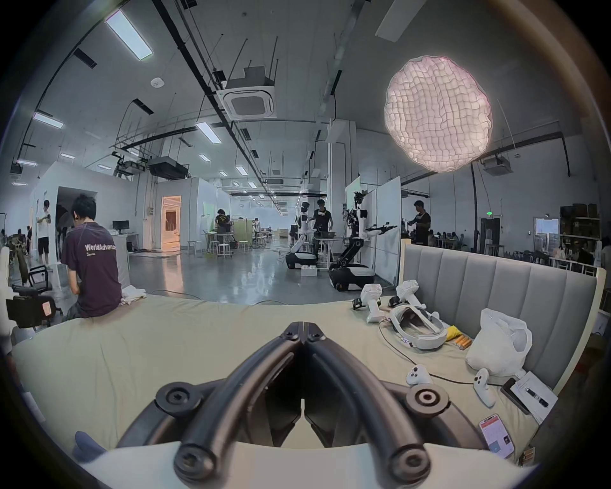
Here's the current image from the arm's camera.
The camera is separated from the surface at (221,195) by 675 centimetres.
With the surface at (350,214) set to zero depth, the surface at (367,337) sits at -204 centimetres.
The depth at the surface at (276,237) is 667 centimetres.
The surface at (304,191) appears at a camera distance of 711 centimetres.
